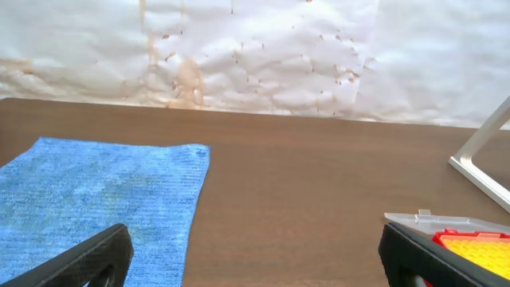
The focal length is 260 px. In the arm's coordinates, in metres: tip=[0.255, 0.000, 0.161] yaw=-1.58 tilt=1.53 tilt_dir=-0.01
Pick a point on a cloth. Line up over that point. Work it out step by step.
Cloth: pixel (96, 202)
Where the gripper would land: below the picture
Gap right in the picture ≈ -0.197 m
Gap up in the picture ≈ 0.172 m
Picture right, in the arm's axes = (cos(yaw), sin(yaw)) = (cos(-1.58), sin(-1.58)) = (-0.009, -1.000)
Picture up, in the arm's axes = (-sin(yaw), cos(yaw)) = (1.000, -0.009)
Move = gap right × picture right + gap up × picture up = -0.197 × (-0.009, -1.000) + 0.172 × (1.000, -0.009) = (0.174, 0.195) m
Target = tip + move = (0.255, 0.000) + (0.174, 0.195) = (0.429, 0.195) m
Distance to move = √(0.174² + 0.195²) = 0.261 m
Lined up before moving (within 0.02 m)? 0.261 ≥ 0.02, so no
